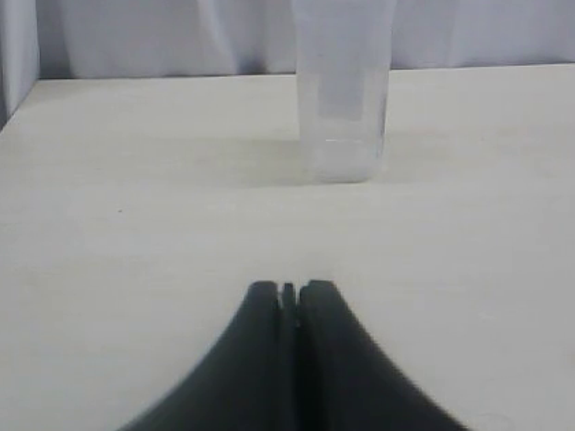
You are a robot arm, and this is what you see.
### Estimate the distance that separates point x=415, y=342 and point x=334, y=162. (in millimetres) Number only.
170

### which one is more distant point x=463, y=80 or point x=345, y=108
point x=463, y=80

### What's the depth to point x=110, y=210, in millimetres? Number only.
491

### How far is point x=110, y=210 away from point x=345, y=108, in millimetres? Number only.
185

